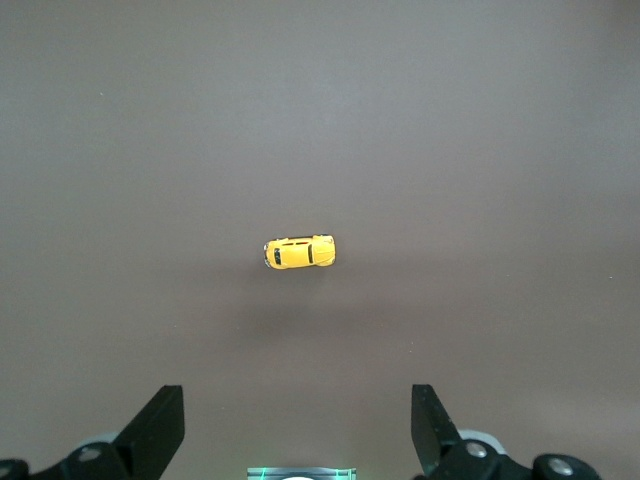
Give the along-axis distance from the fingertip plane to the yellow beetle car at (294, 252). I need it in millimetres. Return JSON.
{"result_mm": 420}
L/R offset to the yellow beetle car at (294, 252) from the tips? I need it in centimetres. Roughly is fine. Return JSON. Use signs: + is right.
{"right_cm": -3}
